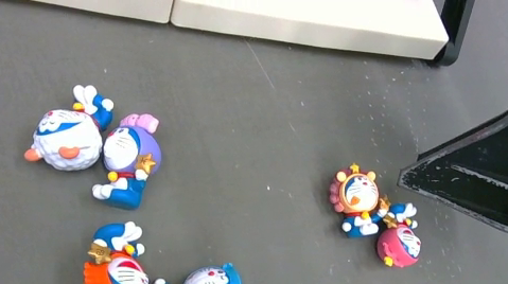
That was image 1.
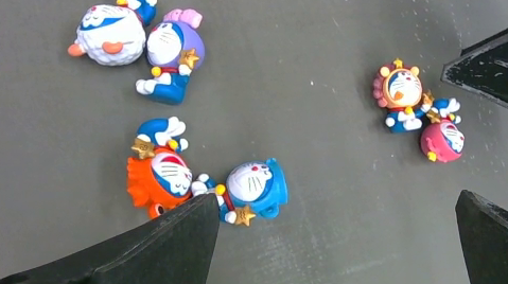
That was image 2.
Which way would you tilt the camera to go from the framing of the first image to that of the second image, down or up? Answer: Down
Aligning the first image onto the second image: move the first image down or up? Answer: Up
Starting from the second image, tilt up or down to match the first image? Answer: Up
